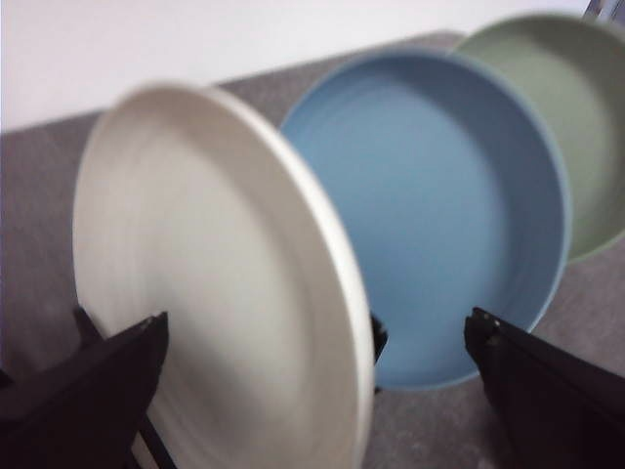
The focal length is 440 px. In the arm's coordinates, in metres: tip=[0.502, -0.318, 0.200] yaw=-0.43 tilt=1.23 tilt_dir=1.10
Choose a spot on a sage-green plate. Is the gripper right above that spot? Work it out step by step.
Sage-green plate: at (561, 61)
Where the gripper would land: (305, 437)
Gap right in the image ≈ 0.185 m
Gap up in the image ≈ 0.271 m
Image right, in the arm's axes = (cos(yaw), sin(yaw)) = (cos(-0.43), sin(-0.43)) = (0.909, -0.417)
Image up, in the arm's axes = (-sin(yaw), cos(yaw)) = (0.417, 0.909)
Move = gap right · image right + gap up · image up = 0.185 · (0.909, -0.417) + 0.271 · (0.417, 0.909) = (0.281, 0.169) m
Goal = tip + move = (0.502, -0.318) + (0.281, 0.169) = (0.783, -0.149) m
Distance to move = √(0.281² + 0.169²) = 0.328 m
Lined up (within 0.02 m)? 0.328 ≥ 0.02, so no
